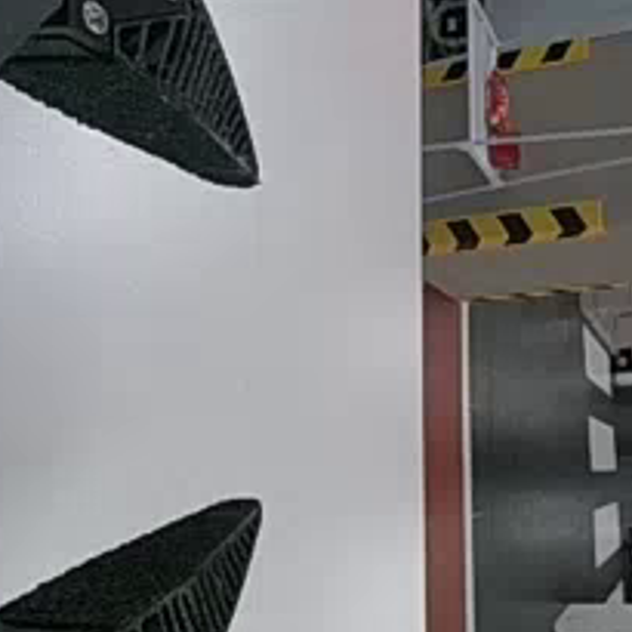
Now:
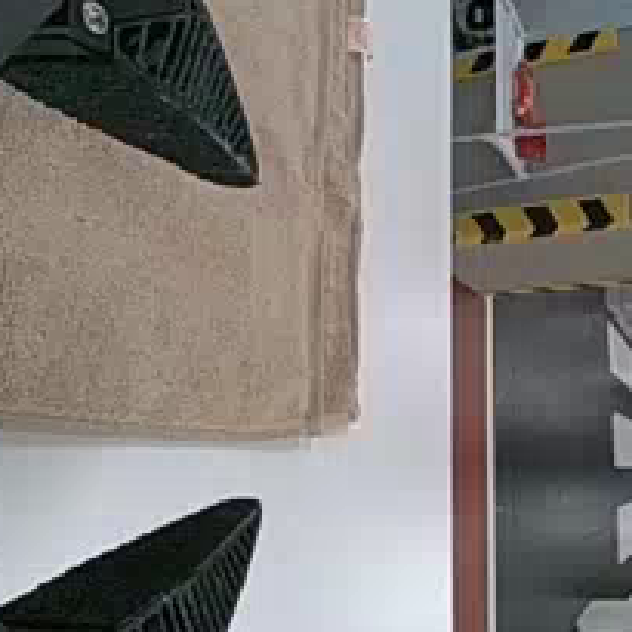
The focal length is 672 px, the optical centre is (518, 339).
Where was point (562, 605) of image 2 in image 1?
[540, 609]
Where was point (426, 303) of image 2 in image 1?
[398, 315]
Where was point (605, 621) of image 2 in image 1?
[583, 624]
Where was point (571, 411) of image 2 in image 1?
[547, 415]
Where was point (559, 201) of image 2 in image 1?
[533, 209]
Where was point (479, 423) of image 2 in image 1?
[455, 429]
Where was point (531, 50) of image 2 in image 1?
[505, 59]
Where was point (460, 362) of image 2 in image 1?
[436, 368]
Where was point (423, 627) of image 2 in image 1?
[396, 630]
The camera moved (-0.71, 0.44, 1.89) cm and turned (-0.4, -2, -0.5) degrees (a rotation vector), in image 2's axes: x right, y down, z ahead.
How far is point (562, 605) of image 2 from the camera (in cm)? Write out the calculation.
Same point in image 1: (540, 609)
Lens distortion: small
Corrected for the turn = (540, 609) rotated by (0.4, 2, 0.5) degrees = (561, 604)
Parallax in x = 561 - 562 = -1 px, too small to triangulate
Depth ≈ 423.1 cm
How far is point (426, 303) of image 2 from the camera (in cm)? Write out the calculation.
Same point in image 1: (398, 315)
Lens distortion: small
Corrected for the turn = (398, 315) rotated by (0.4, 2, 0.5) degrees = (422, 310)
Parallax in y = 310 - 303 = 7 px, too small to triangulate
Depth ≈ 56.2 cm
